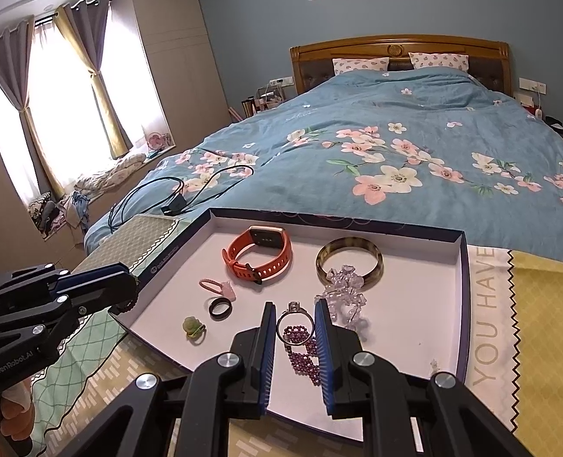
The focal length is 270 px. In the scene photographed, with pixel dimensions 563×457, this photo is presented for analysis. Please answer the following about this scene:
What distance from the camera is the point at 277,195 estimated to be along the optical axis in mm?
518

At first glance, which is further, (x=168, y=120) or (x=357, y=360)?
(x=168, y=120)

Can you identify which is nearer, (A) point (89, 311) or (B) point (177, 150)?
(A) point (89, 311)

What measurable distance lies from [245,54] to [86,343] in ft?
9.16

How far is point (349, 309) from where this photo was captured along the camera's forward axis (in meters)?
0.19

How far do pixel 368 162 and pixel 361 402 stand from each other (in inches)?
20.98

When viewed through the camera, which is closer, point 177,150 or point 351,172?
point 351,172

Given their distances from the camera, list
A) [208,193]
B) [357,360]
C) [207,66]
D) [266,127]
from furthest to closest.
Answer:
[207,66]
[266,127]
[208,193]
[357,360]

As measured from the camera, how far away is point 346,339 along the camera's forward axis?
9.0cm

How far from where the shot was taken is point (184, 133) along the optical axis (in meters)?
2.37

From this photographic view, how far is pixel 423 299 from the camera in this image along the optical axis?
0.19 metres

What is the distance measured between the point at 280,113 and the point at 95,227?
106.1 centimetres

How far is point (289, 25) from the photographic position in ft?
6.23

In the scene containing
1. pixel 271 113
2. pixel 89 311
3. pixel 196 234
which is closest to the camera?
pixel 89 311

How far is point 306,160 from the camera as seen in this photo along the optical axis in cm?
58.7

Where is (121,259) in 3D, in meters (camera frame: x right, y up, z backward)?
(-0.249, -0.044, -0.361)

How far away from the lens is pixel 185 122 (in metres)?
2.37

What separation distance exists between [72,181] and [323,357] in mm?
2604

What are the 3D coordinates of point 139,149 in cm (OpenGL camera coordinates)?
(-140.9, 79.7, -230.7)

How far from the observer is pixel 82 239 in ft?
5.42

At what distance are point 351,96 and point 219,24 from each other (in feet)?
6.48

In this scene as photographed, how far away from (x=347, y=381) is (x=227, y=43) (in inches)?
119.72

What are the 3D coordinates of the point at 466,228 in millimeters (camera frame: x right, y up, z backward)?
(281, 4, -337)
